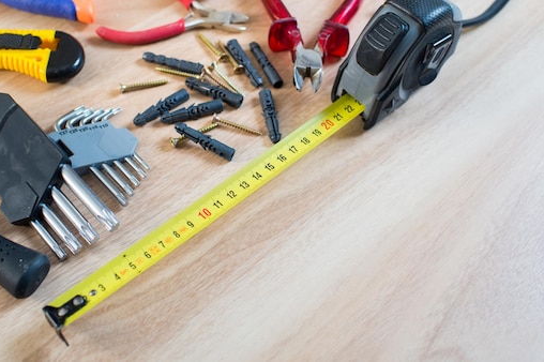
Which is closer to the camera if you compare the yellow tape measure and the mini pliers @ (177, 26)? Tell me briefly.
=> Looks like the yellow tape measure.
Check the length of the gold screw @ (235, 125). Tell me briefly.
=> 3.2 centimeters or so.
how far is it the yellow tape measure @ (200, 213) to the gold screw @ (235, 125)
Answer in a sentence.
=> It's about 7.3 centimeters.
